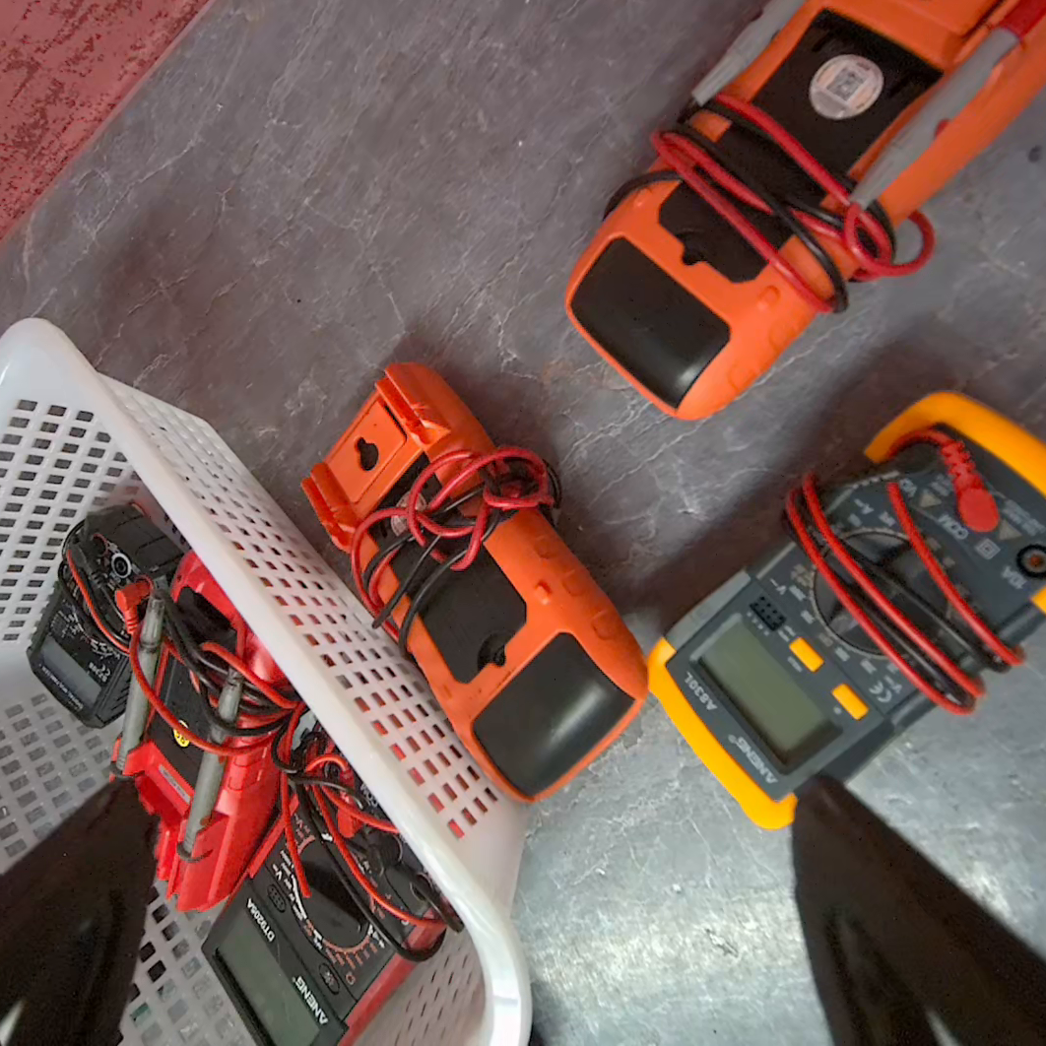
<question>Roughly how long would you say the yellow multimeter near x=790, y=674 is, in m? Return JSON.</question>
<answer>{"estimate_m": 0.141}</answer>
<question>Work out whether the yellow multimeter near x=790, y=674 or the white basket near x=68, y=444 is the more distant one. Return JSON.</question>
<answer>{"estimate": "white basket"}</answer>
